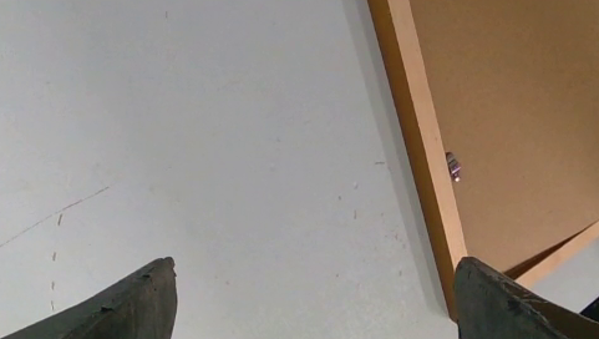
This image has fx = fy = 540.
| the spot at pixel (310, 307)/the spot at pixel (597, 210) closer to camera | the spot at pixel (310, 307) |
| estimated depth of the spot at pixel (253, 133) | 31.1 cm |
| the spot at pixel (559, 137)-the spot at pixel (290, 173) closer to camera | the spot at pixel (290, 173) |
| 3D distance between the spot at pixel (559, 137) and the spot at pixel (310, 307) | 23.9 cm |
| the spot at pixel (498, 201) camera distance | 39.7 cm |
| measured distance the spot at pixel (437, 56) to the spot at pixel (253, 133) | 13.2 cm |
